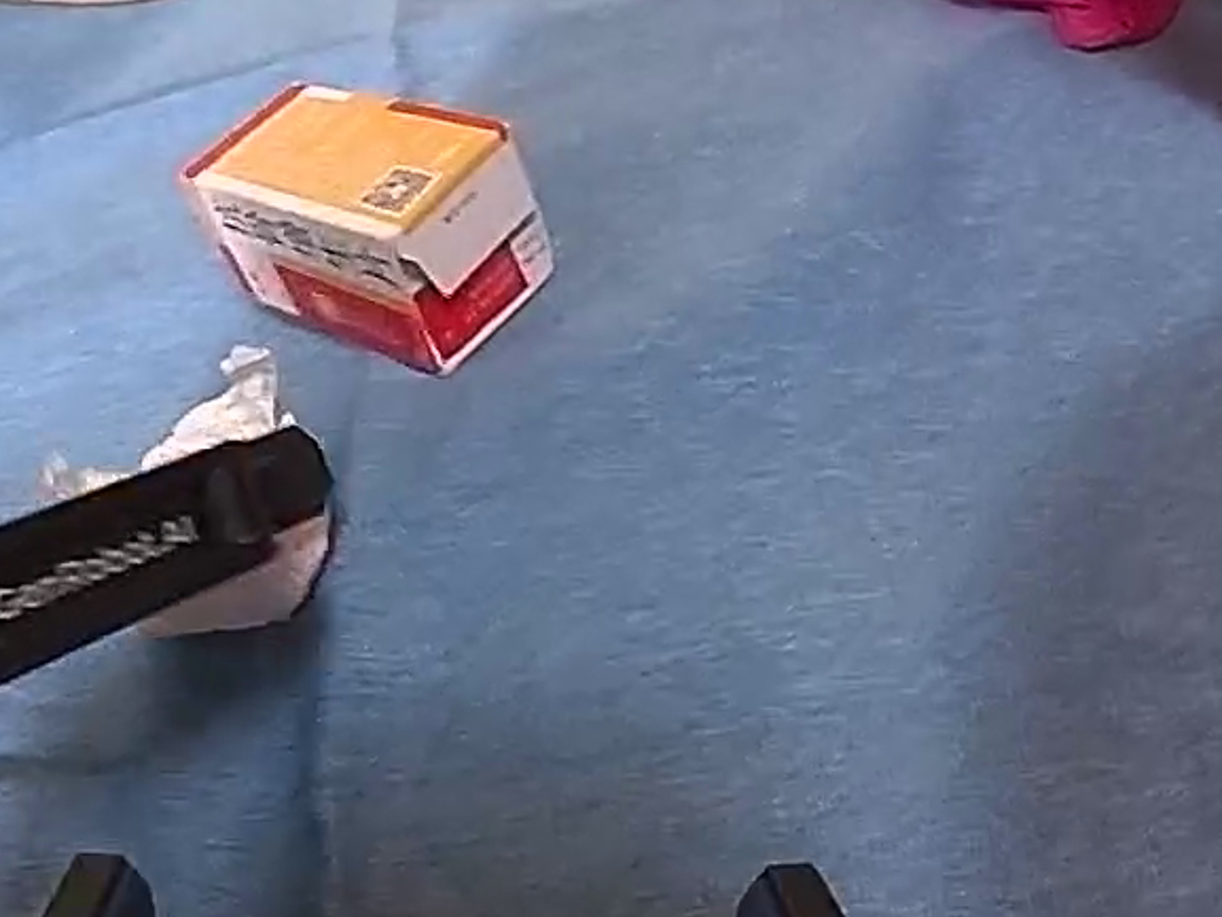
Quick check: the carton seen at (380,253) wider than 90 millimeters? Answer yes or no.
no

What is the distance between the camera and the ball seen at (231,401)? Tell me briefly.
281 millimeters, roughly.

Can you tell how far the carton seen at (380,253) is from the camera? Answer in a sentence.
Its depth is about 297 millimeters.

